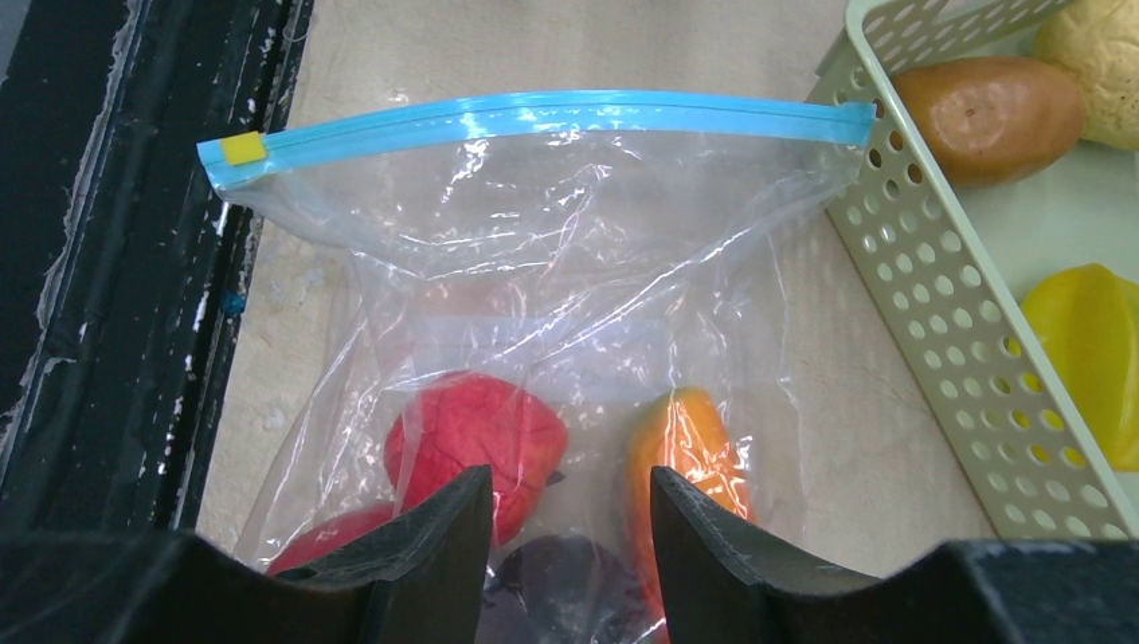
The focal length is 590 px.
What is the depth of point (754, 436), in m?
0.27
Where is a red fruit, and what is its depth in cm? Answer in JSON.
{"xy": [480, 423], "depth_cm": 20.8}
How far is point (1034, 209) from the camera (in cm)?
30.1
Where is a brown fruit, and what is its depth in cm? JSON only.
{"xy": [994, 106], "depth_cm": 24.7}
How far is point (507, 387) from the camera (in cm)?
22.4
